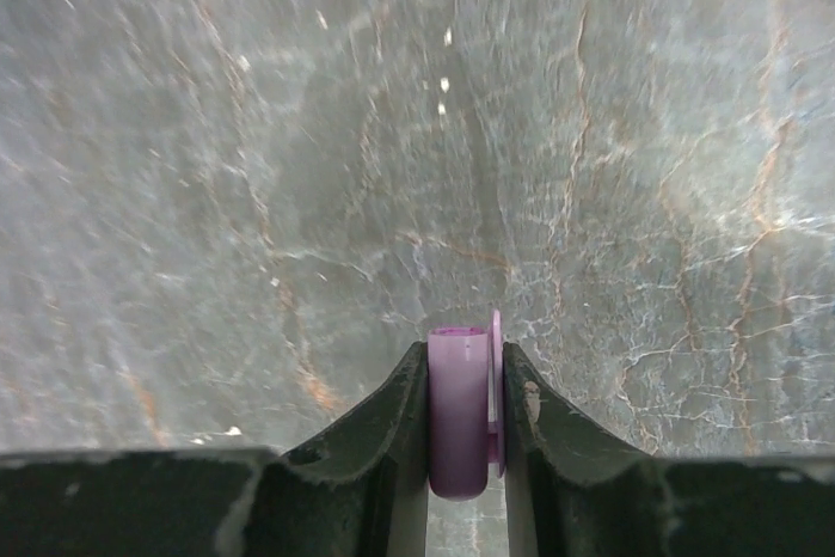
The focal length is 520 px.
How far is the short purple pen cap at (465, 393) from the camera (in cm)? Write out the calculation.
Actual size ~ 4.0 cm
Edges: (465, 328), (467, 499)
Apparent size = sqrt((467 - 465)**2 + (499 - 328)**2) = 171 px
Distance from the camera = focal length * actual size / apparent size = 520 * 4.0 / 171 = 12.2 cm
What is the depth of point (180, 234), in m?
0.208
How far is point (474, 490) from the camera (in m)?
0.121
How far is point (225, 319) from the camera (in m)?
0.218
